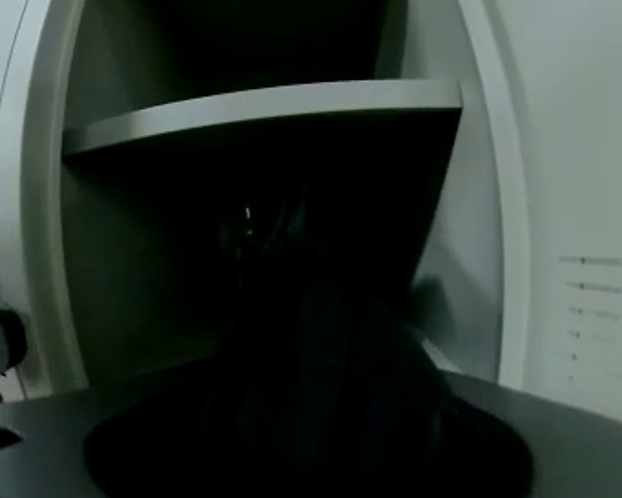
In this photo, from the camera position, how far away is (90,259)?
16.4 centimetres

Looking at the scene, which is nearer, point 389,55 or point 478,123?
point 478,123

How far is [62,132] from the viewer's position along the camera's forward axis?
0.447 feet

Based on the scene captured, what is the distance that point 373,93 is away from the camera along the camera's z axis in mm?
153

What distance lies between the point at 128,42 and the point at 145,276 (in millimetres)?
235

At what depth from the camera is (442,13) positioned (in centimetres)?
14.6

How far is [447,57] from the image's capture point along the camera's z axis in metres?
0.156

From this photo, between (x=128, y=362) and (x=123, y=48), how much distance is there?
0.287 metres

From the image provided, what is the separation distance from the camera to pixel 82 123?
0.514 ft

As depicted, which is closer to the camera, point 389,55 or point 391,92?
point 391,92

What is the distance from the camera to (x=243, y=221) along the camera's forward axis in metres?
0.479

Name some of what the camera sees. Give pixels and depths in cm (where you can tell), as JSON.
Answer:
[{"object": "shelf", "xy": [259, 115], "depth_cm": 15.4}, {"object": "umbrella", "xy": [312, 371]}]

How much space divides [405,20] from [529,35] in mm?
164

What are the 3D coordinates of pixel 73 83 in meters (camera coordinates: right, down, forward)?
(-0.169, -0.114, 0.139)

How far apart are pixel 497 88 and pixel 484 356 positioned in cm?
16.0

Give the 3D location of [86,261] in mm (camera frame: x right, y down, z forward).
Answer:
(-154, 11, 160)

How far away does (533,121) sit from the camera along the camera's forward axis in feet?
0.322

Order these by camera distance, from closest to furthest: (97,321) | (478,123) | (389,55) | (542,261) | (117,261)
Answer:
(542,261) → (478,123) → (97,321) → (117,261) → (389,55)
